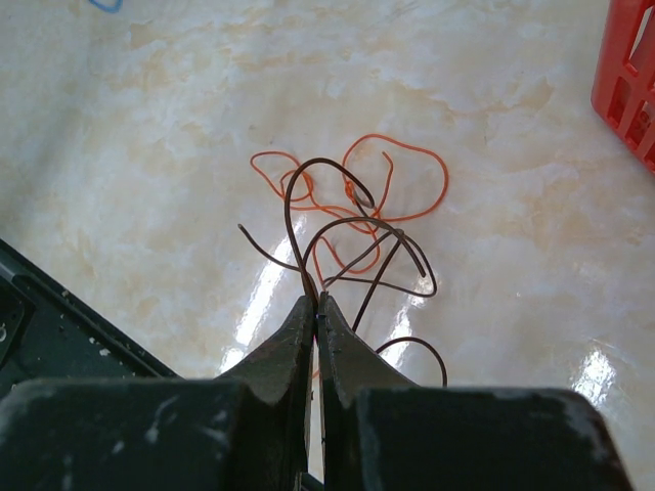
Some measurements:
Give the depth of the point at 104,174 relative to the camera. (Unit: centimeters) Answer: 36.6
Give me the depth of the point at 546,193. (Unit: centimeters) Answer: 23.2
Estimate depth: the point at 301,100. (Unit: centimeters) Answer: 30.2
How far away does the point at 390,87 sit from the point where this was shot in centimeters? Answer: 27.7
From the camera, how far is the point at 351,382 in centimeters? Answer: 7.4
